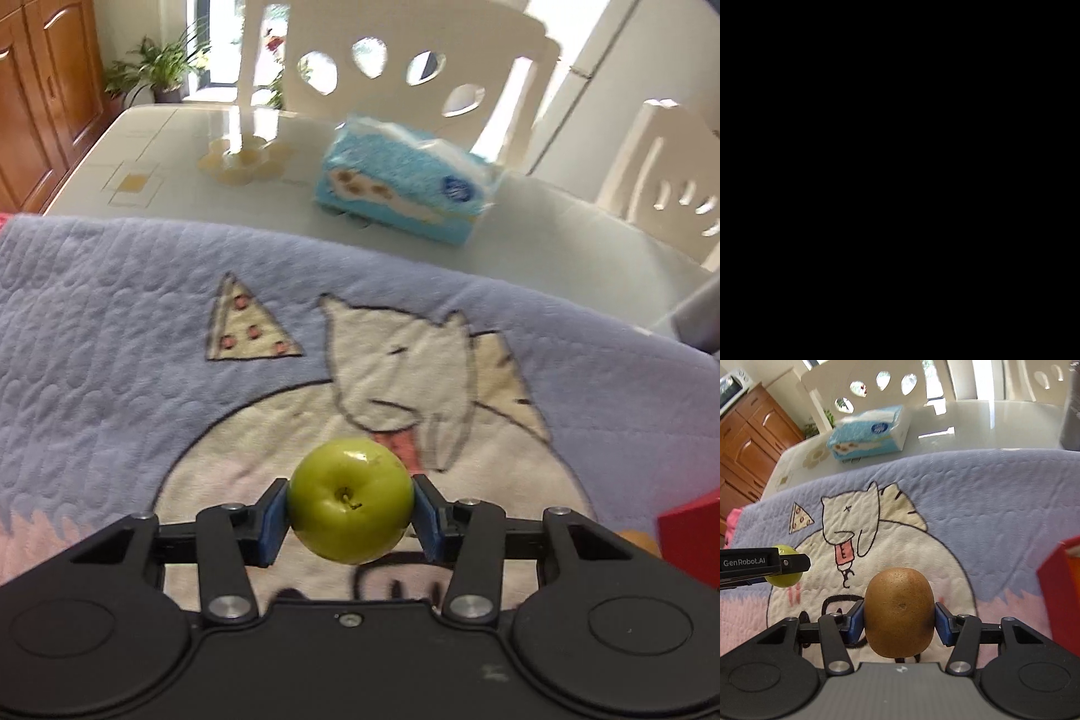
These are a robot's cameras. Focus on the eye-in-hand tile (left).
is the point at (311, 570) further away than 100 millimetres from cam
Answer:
yes
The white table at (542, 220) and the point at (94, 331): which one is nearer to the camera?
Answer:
the point at (94, 331)
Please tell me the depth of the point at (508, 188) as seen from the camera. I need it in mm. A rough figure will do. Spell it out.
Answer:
three hundred ninety-three millimetres
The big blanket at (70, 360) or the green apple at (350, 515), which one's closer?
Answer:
the green apple
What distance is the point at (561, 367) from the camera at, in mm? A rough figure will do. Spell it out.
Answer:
two hundred sixty-seven millimetres
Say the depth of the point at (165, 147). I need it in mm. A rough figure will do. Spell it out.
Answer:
three hundred twenty-eight millimetres
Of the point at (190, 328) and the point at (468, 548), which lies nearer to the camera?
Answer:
the point at (468, 548)
